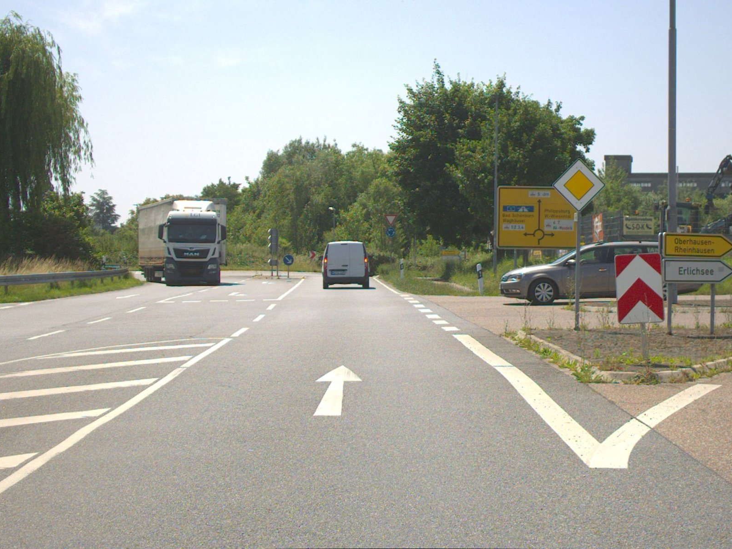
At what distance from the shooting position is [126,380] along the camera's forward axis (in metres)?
17.6

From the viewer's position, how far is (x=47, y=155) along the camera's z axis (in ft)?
255

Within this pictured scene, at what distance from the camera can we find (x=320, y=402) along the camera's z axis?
1523 centimetres

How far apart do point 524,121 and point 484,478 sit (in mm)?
60944

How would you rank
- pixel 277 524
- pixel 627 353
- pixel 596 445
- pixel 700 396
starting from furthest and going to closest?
pixel 627 353 > pixel 700 396 > pixel 596 445 > pixel 277 524

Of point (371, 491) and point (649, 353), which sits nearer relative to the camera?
point (371, 491)

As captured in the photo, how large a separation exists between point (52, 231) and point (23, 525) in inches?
2694

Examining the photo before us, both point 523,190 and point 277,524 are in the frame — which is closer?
point 277,524

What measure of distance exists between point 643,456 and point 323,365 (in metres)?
8.58

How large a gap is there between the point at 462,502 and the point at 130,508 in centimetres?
198

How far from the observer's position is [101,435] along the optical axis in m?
12.7

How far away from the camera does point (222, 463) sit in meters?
11.1

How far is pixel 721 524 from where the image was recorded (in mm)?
8651

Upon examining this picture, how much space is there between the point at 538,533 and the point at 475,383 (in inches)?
324

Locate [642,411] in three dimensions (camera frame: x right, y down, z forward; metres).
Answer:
(2.49, 1.23, 14.10)

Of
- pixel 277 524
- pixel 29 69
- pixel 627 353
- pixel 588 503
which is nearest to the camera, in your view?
pixel 277 524

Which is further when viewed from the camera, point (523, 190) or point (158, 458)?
point (523, 190)

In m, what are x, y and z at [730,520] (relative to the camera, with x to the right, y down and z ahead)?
(2.04, 1.37, 8.73)

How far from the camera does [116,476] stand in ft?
35.1

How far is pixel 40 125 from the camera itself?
79.0 metres

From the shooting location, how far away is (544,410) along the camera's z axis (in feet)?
46.7

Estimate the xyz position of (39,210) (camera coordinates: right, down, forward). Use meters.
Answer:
(-15.73, -3.05, 75.69)

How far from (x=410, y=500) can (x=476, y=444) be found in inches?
101
